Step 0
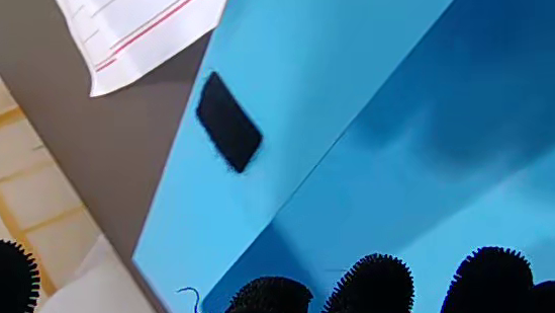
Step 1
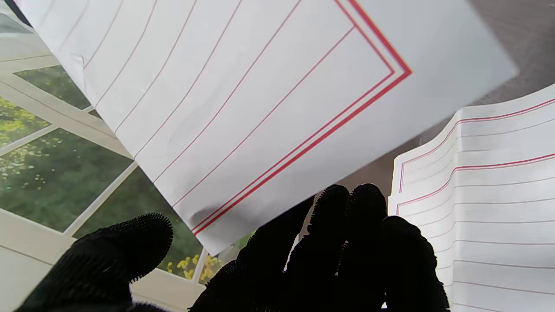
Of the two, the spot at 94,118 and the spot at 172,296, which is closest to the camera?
spot at 172,296

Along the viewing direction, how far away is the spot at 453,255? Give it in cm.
19.5

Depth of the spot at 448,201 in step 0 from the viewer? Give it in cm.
19.3

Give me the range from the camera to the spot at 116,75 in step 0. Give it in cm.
31.5

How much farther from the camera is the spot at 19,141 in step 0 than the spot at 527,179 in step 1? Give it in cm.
32.0

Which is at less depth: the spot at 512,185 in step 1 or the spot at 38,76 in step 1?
spot at 512,185 in step 1

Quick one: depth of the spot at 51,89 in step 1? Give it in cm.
54.7

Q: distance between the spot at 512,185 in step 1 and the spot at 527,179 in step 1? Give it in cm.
1.0

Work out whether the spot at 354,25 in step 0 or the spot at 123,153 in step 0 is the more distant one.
spot at 123,153 in step 0

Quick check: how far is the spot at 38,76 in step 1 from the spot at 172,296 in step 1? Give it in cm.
60.2

